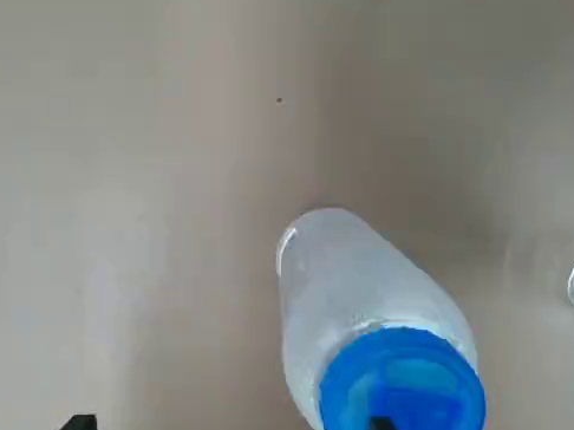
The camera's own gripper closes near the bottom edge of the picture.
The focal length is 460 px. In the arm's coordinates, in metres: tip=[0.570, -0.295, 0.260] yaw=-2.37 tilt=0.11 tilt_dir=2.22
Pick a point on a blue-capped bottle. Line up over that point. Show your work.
Blue-capped bottle: pixel (379, 344)
Spot straight below the gripper: (258, 263)
Error right in the picture ≈ 0.048 m
Error up in the picture ≈ 0.027 m (as if seen from straight overhead; perspective puts the point's pixel below the landing spot)
Picture right, in the arm's axes = (cos(yaw), sin(yaw)) = (cos(-2.37), sin(-2.37)) = (-0.717, -0.697)
Picture up, in the arm's axes = (-sin(yaw), cos(yaw)) = (0.697, -0.717)
Move = error right × picture right + error up × picture up = 0.048 × (-0.717, -0.697) + 0.027 × (0.697, -0.717) = (-0.016, -0.053) m
New position = tip + move = (0.570, -0.295) + (-0.016, -0.053) = (0.554, -0.348) m
Length of the move = √((-0.016)² + (-0.053)²) = 0.055 m
Lined up to begin with (within 0.02 m)? 0.055 ≥ 0.02, so no
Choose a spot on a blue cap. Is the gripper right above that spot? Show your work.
Blue cap: pixel (403, 375)
Spot straight below the gripper: (258, 263)
Error right in the picture ≈ 0.056 m
Error up in the picture ≈ 0.018 m (as if seen from straight overhead; perspective puts the point's pixel below the landing spot)
Picture right, in the arm's axes = (cos(yaw), sin(yaw)) = (cos(-2.37), sin(-2.37)) = (-0.717, -0.697)
Picture up, in the arm's axes = (-sin(yaw), cos(yaw)) = (0.697, -0.717)
Move = error right × picture right + error up × picture up = 0.056 × (-0.717, -0.697) + 0.018 × (0.697, -0.717) = (-0.028, -0.052) m
New position = tip + move = (0.570, -0.295) + (-0.028, -0.052) = (0.542, -0.347) m
Length of the move = √((-0.028)² + (-0.052)²) = 0.059 m
Lined up (within 0.02 m)? 0.059 ≥ 0.02, so no
